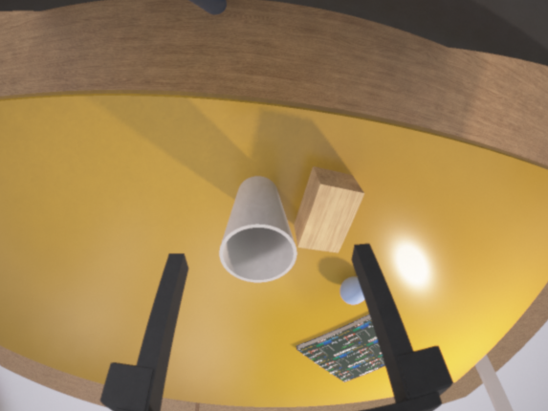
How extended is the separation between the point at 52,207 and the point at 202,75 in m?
0.925

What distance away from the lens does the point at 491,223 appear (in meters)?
0.397

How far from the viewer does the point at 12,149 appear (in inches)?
11.30

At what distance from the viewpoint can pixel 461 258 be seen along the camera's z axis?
434mm

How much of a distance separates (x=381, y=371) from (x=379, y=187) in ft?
1.844

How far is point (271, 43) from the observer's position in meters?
1.035

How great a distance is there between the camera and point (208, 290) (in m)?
0.431

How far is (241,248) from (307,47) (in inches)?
40.77

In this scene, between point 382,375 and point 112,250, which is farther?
point 382,375

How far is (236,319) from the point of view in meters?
0.474

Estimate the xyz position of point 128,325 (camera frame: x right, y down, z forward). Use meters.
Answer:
(-0.284, 0.238, 0.485)

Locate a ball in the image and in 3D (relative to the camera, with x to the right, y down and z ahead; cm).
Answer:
[351,291], at (11.3, 12.5, 39.8)

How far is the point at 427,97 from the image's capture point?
3.833ft

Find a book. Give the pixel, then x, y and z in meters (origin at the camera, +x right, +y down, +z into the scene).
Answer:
[346, 350], at (0.152, 0.300, 0.535)

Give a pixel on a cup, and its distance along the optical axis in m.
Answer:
[257, 244], 0.307 m

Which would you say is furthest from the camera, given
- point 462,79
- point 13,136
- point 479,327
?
point 462,79

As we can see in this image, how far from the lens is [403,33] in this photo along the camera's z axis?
1.014m

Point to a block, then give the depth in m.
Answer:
(327, 209), 0.309 m

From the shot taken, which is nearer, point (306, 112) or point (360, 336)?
point (306, 112)

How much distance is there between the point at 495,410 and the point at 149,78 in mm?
3334

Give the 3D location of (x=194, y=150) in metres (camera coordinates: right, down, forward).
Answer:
(-0.089, -0.062, 0.313)
